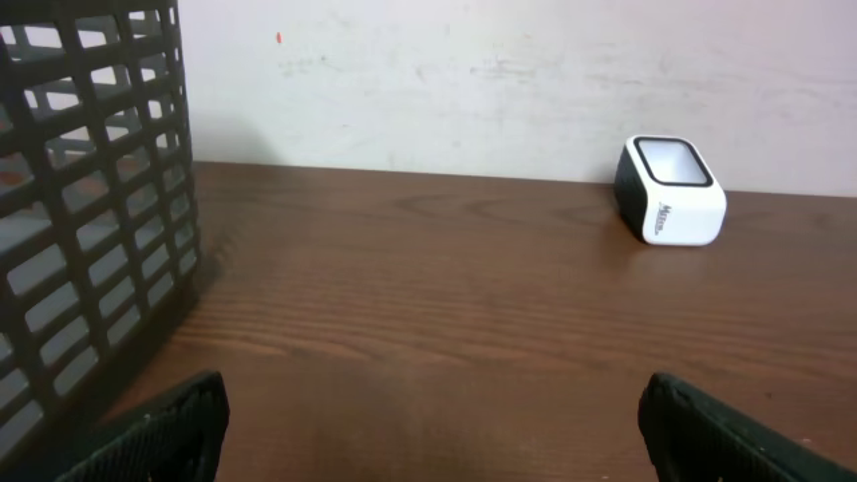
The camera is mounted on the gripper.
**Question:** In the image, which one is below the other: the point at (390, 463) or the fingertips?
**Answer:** The point at (390, 463).

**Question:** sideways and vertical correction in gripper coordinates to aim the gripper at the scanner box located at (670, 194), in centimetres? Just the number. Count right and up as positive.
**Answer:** 25.0, -8.3

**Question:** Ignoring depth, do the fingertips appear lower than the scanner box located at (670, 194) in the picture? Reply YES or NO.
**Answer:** YES.

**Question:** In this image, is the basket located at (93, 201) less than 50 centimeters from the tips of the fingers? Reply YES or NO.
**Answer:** YES.

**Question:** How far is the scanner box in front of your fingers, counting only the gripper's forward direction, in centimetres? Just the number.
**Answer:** 36.0

